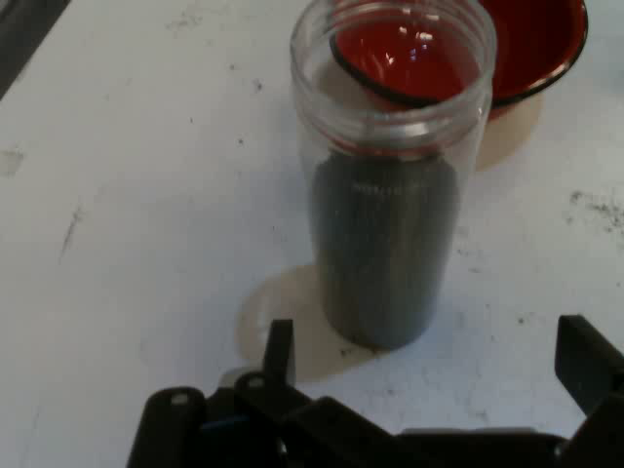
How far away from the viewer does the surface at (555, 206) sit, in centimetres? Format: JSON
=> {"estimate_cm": 35.1}
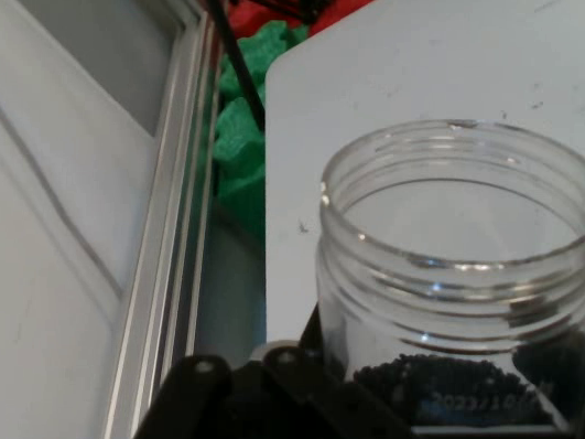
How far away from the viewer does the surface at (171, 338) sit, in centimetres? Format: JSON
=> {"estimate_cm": 64.9}
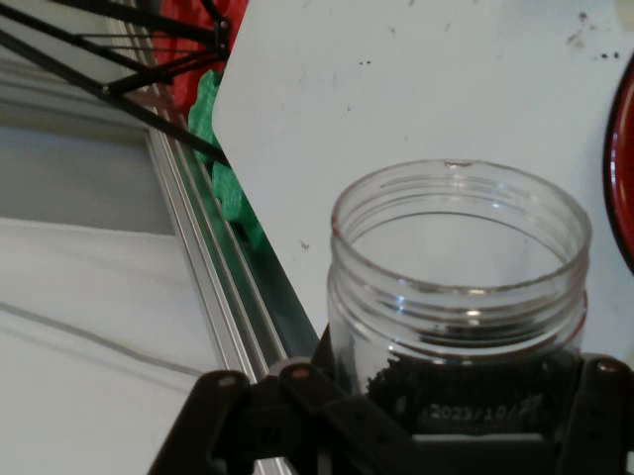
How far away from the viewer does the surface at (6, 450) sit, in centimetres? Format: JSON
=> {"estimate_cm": 55.1}
